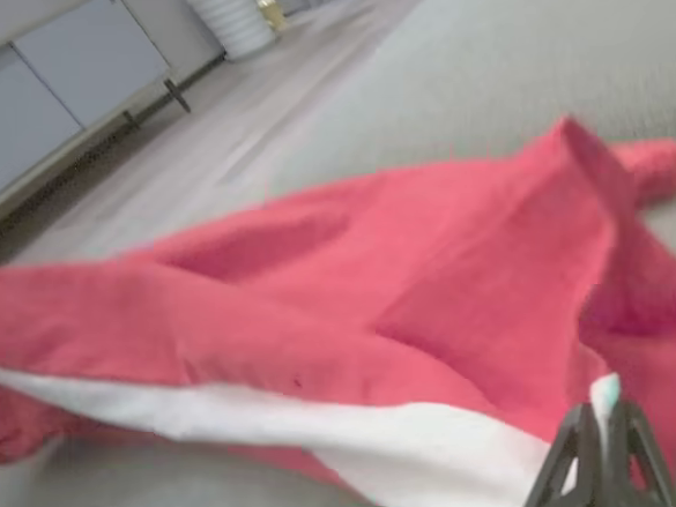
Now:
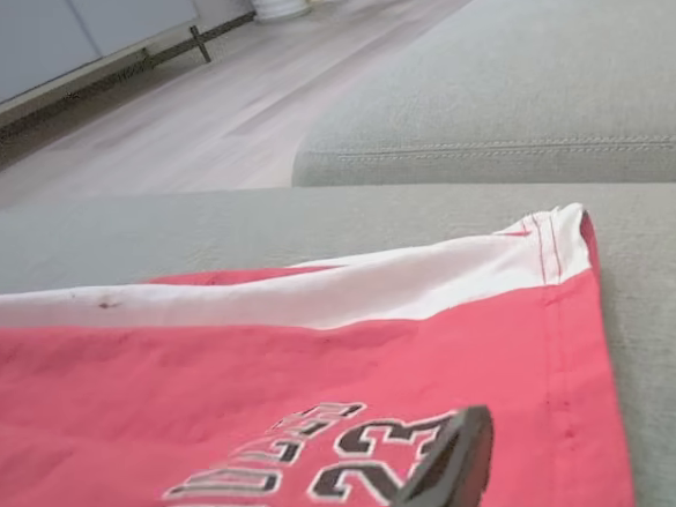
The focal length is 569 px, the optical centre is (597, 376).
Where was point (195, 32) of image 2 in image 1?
[171, 85]
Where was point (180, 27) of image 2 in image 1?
[155, 82]
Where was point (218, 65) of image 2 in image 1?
[199, 113]
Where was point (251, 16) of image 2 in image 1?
[222, 57]
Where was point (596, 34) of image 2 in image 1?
[549, 18]
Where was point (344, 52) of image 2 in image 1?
[317, 76]
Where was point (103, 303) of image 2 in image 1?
moved
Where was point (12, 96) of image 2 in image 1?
[7, 184]
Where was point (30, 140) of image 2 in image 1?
[35, 223]
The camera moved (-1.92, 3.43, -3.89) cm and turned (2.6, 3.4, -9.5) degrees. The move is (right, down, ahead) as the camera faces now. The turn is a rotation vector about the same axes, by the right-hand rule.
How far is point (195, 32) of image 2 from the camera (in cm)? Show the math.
In image 1: (171, 85)
Lens distortion: too large to triangulate
Depth ~ 230.3 cm
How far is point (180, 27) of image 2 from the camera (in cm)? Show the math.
In image 1: (155, 82)
Lens distortion: too large to triangulate
Depth ~ 220.0 cm
